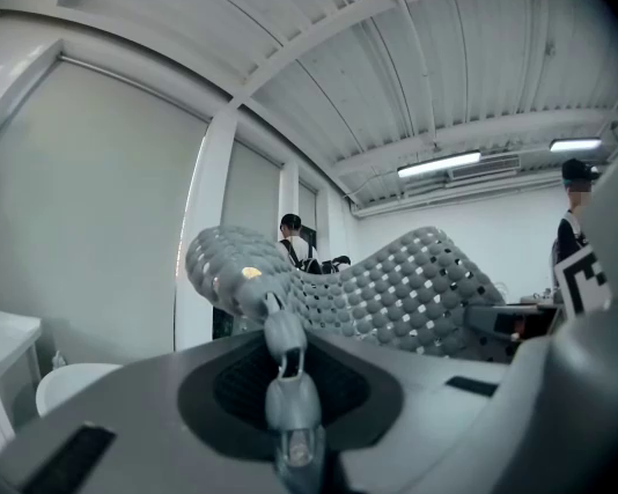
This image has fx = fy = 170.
Q1. Looking at this photo, what's the depth of the surface at 271,233? Write numbers in words.
A1. one hundred eighty centimetres

Q2. Seen from the camera, which is farther off, the surface at 247,193 or the surface at 197,149?
A2. the surface at 247,193

Q3. Tell me by how much the surface at 421,207 is farther from the camera than the surface at 181,343. Write numbers in words.
A3. two hundred thirty-one centimetres

Q4. What's the camera depth reading for the surface at 240,218? Write numbers in words.
A4. one hundred forty-eight centimetres

Q5. How far into the scene is the surface at 152,186, counting from the camera? Write numbers in words.
A5. eighty-seven centimetres

Q6. Give me the direct distance from the surface at 152,186 to the surface at 247,193. Write numbers in words.
A6. eighty-four centimetres

Q7. how far apart the surface at 271,233 and the surface at 197,149
Write numbers in words.
A7. one hundred six centimetres

